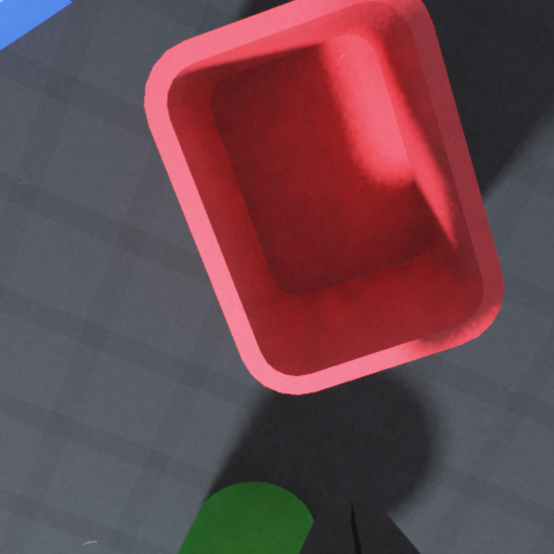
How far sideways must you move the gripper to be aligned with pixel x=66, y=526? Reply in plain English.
About 4.3 inches left.
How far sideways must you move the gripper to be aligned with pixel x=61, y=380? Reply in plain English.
About 4.1 inches left.
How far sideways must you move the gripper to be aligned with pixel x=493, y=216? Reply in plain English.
About 2.5 inches right.
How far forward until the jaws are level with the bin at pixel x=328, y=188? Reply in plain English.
The bin: 4.8 inches.
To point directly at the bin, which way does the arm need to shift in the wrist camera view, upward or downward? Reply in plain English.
The answer is up.
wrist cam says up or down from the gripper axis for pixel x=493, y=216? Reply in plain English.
Shift up, then it points at pixel x=493, y=216.
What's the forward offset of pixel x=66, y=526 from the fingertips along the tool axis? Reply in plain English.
Still 5.1 inches.
